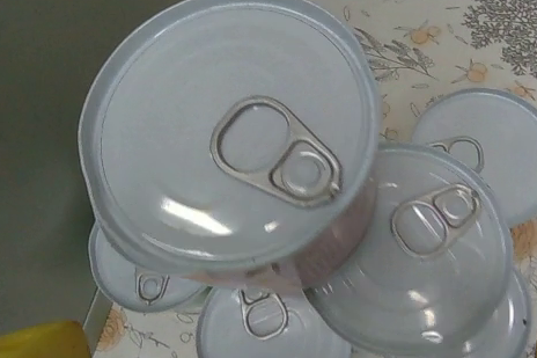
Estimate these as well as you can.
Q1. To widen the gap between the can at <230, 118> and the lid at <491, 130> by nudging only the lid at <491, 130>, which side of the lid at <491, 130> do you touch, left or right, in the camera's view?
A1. left

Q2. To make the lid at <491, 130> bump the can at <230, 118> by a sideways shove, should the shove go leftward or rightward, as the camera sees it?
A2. leftward

